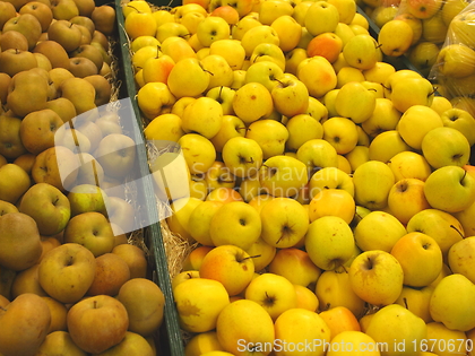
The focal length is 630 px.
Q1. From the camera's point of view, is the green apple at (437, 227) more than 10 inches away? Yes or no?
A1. Yes.

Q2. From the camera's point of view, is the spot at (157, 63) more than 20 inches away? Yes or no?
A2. Yes.

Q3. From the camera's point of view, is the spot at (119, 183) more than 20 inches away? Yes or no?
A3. Yes.

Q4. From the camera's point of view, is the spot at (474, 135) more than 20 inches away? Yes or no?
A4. Yes.

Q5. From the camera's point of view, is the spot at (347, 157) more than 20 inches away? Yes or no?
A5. Yes.

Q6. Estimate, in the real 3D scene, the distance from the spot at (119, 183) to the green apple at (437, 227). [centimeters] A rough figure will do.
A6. My estimate is 46 centimeters.

